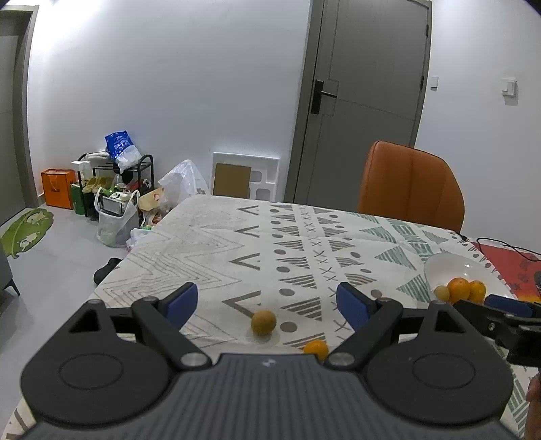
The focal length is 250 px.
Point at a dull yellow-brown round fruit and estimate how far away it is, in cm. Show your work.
Pixel: (263, 323)
Edges: (251, 323), (276, 323)
Apparent size = 276 - 251 = 25 px
True size ≈ 2.5 cm
Depth = focal length · true size / apparent size = 250 · 2.5 / 25 = 25.0 cm
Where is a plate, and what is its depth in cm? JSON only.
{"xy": [449, 267], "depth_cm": 34.3}
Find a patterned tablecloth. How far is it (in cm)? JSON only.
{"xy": [210, 244], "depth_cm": 37.4}
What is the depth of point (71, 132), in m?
1.550
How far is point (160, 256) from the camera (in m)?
0.328
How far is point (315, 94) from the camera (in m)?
1.459
